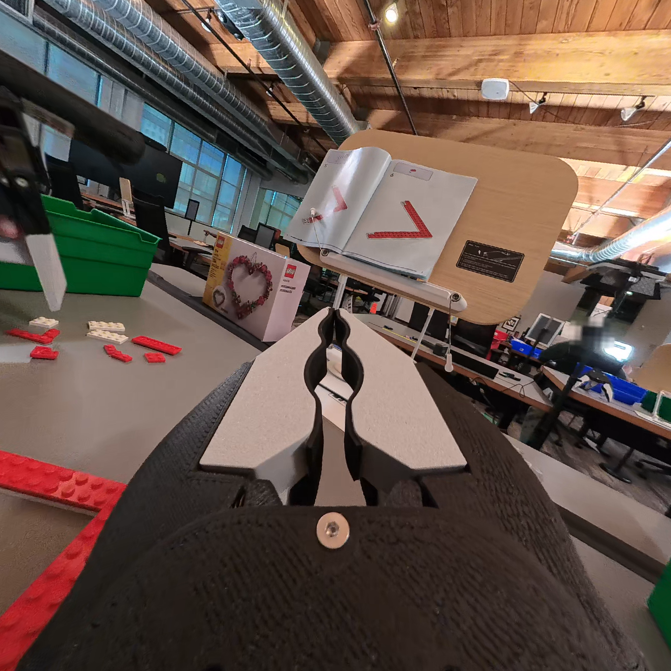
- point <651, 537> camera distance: 301 mm.
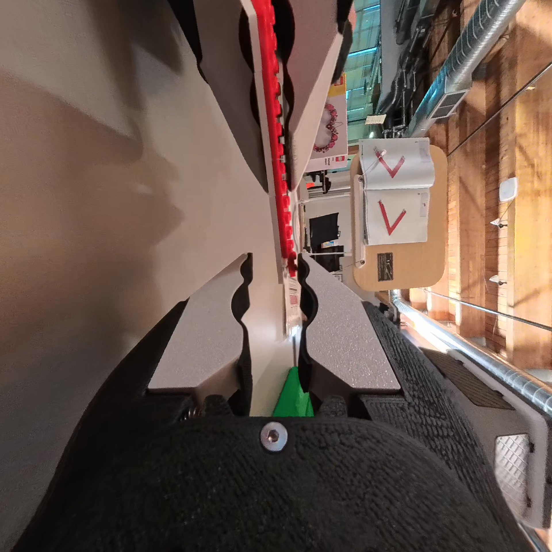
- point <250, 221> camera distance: 285 mm.
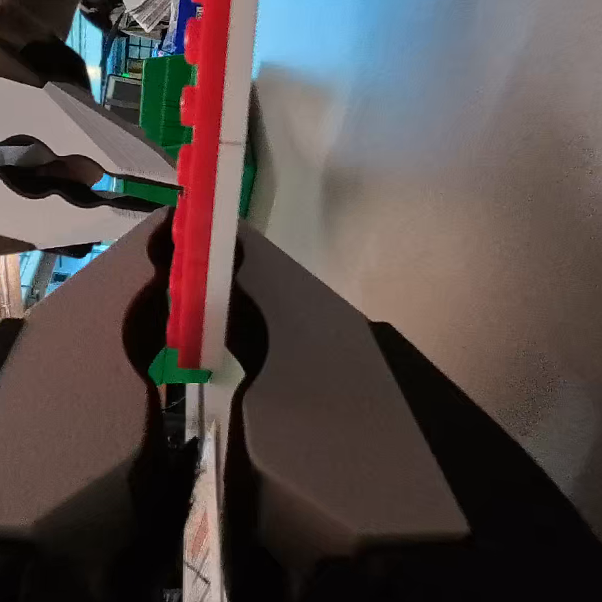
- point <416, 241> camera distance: 168 mm.
